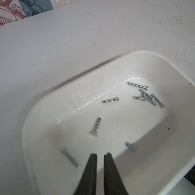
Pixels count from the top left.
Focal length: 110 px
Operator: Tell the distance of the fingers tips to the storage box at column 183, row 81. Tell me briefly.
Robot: Close to 17.6 cm.
